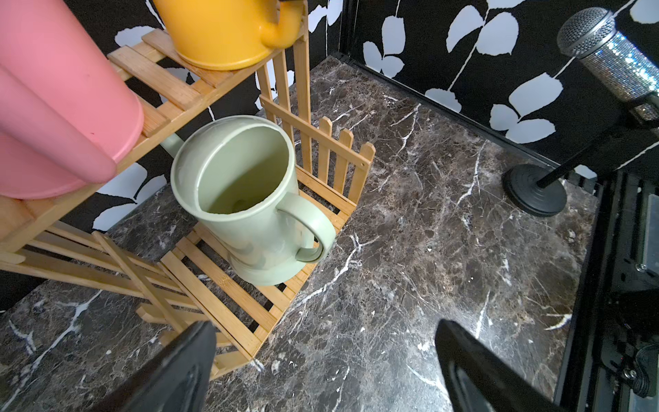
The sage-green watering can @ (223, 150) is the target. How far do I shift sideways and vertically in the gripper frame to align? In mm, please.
left by 92, up by 30
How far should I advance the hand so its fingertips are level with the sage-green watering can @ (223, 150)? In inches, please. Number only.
6
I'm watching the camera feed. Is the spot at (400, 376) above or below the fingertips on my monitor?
below
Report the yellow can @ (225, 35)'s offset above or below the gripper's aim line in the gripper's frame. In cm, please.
up by 11
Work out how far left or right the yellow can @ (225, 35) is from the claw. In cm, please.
left by 7
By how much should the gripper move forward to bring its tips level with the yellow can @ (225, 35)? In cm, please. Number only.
14
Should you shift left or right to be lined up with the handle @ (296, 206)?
left
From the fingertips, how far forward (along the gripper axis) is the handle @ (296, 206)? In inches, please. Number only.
5
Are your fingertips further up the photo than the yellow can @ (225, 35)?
no
